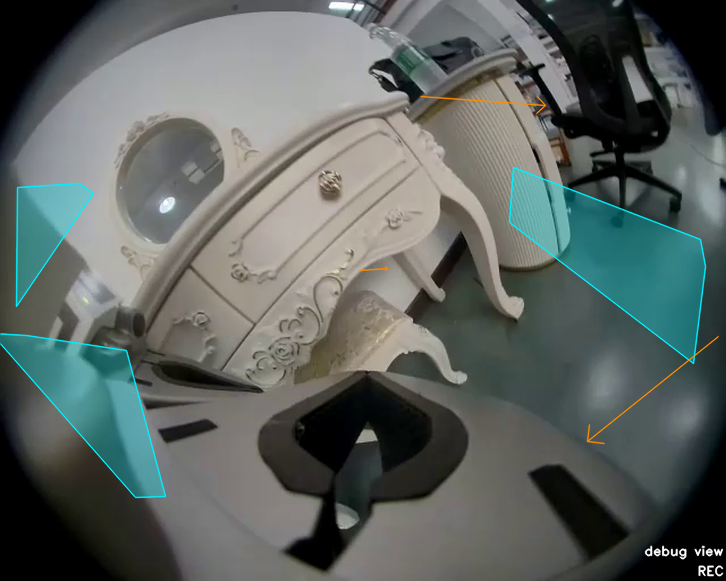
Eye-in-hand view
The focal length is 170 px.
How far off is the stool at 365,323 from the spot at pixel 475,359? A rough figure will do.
44cm
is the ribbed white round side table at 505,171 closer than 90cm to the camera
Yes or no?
Yes
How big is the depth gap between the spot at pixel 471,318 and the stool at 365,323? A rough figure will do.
26cm
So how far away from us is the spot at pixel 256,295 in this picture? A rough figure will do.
20cm
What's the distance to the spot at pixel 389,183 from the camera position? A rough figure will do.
24cm
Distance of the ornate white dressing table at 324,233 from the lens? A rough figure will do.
22cm
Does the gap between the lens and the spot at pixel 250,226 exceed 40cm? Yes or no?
No
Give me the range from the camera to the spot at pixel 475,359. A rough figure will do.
52cm
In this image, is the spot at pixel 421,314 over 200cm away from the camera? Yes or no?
No
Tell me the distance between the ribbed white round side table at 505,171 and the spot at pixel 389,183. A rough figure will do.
47cm
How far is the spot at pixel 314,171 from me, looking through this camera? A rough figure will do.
20cm
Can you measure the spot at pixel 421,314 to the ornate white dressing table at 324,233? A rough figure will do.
73cm
